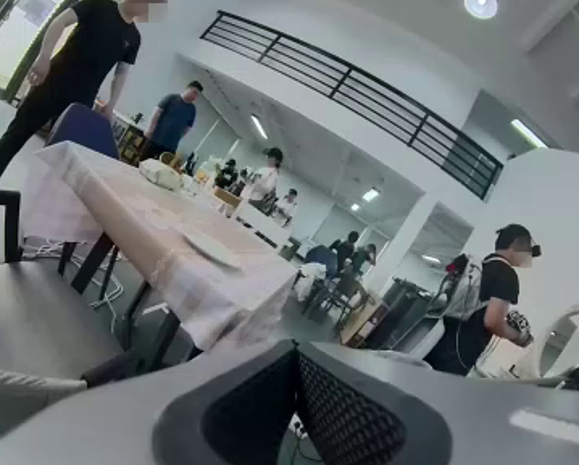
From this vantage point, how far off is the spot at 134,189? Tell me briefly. Estimated at 0.60 metres.
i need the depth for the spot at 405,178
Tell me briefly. Somewhere near 3.44 metres.
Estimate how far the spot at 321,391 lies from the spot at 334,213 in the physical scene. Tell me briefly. Estimated: 5.38 metres.
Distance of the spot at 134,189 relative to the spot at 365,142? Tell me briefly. ~3.59 metres
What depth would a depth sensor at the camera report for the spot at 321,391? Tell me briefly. Approximately 0.08 metres.
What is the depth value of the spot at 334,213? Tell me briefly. Maybe 5.35 metres.
